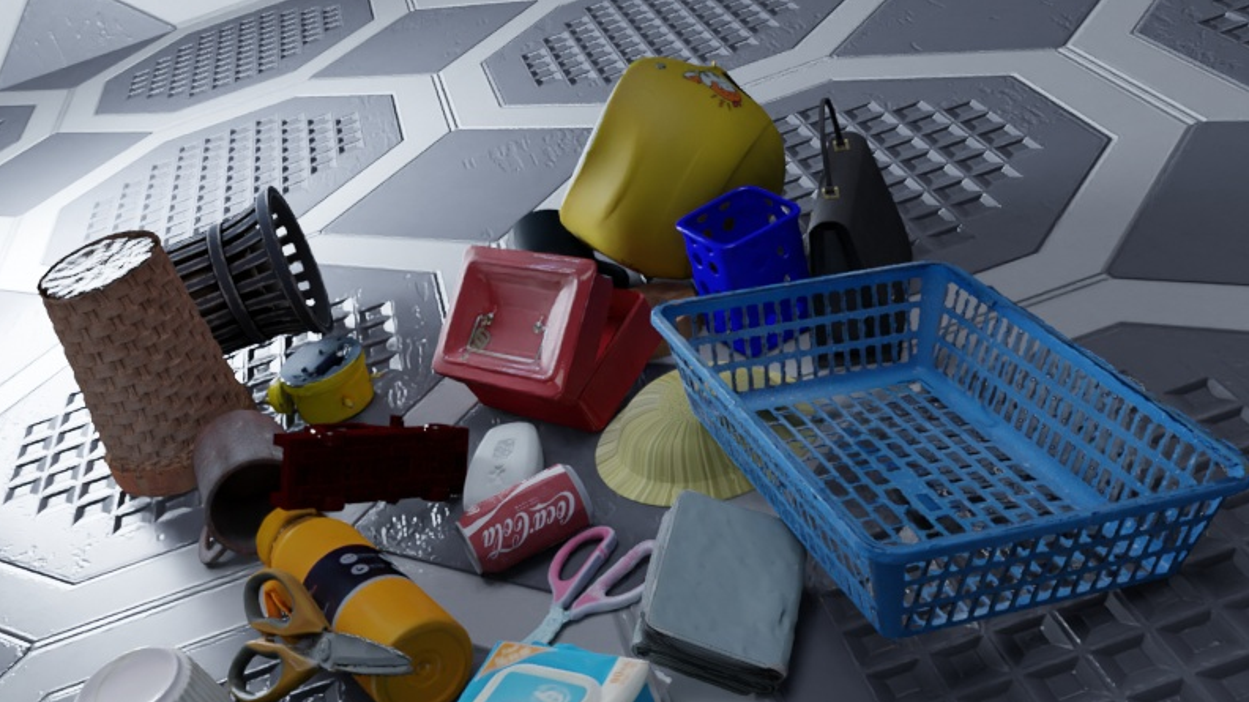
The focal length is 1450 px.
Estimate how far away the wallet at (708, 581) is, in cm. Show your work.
Endpoints: (744, 504), (704, 681)
Real size ~ 11.8 cm
Size in the image = sqrt((744 - 704)**2 + (681 - 504)**2) = 181 px
Depth = focal length * real size / size in the image = 1450 * 11.8 / 181 = 94.5 cm
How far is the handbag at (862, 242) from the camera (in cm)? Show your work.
Endpoints: (830, 99), (830, 367)
Real size ~ 22.5 cm
Size in the image = 367 - 99 = 268 px
Depth = focal length * real size / size in the image = 1450 * 22.5 / 268 = 121.7 cm
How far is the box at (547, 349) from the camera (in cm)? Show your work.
Endpoints: (456, 294), (651, 360)
Real size ~ 18.0 cm
Size in the image = sqrt((651 - 456)**2 + (360 - 294)**2) = 206 px
Depth = focal length * real size / size in the image = 1450 * 18.0 / 206 = 126.7 cm
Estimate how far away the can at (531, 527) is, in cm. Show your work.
Endpoints: (468, 551), (587, 492)
Real size ~ 10.0 cm
Size in the image = sqrt((587 - 468)**2 + (551 - 492)**2) = 133 px
Depth = focal length * real size / size in the image = 1450 * 10.0 / 133 = 109.0 cm
